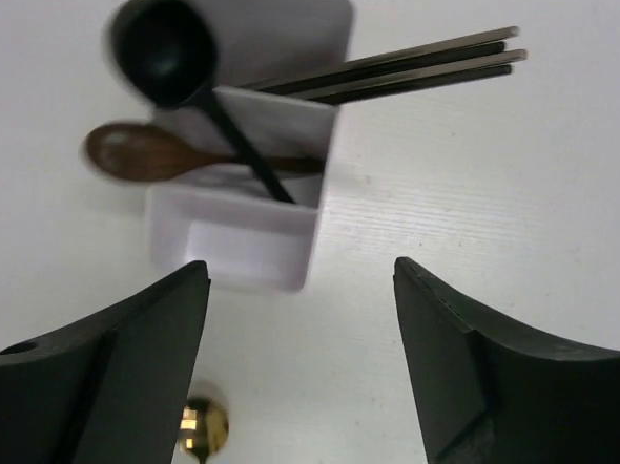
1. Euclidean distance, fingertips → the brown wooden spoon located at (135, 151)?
11.1 centimetres.
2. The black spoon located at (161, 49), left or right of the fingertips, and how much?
6.3 centimetres to the left.
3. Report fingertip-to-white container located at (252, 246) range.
16.3 centimetres.
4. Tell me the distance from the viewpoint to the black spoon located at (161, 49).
18.4 centimetres.
